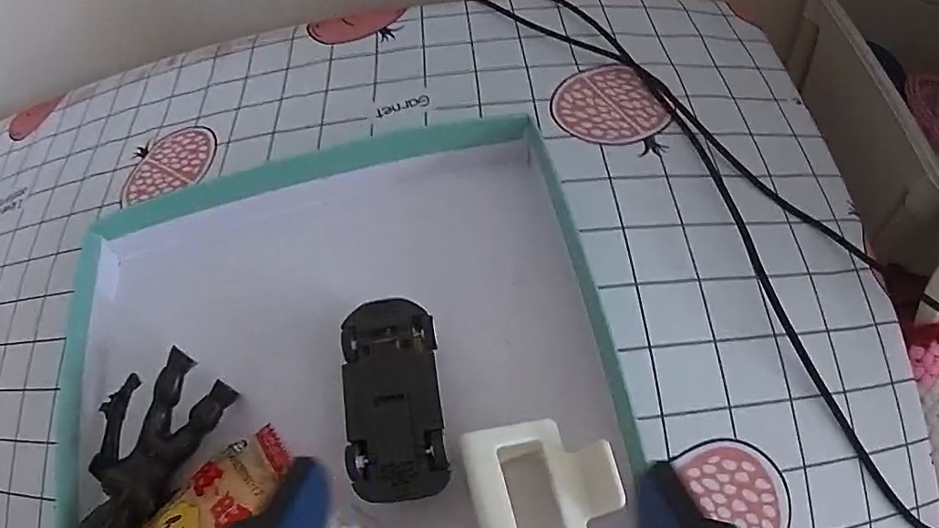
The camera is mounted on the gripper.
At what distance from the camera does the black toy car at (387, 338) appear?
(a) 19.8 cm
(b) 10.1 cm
a
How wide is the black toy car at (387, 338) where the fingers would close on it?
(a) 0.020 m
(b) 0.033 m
b
